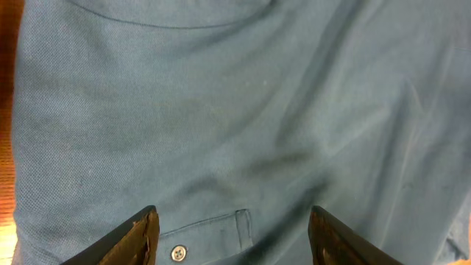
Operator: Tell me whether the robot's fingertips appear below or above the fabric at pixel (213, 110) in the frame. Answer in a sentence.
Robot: The robot's fingertips appear below the fabric at pixel (213, 110) in the frame.
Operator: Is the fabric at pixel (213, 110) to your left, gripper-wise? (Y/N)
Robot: Y
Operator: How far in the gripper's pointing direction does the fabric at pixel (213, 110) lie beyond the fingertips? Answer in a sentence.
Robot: Along the tool axis, the fabric at pixel (213, 110) sits beyond the tool tip by 132 millimetres.
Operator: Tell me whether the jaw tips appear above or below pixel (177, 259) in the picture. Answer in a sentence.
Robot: In the picture, the jaw tips are above pixel (177, 259).
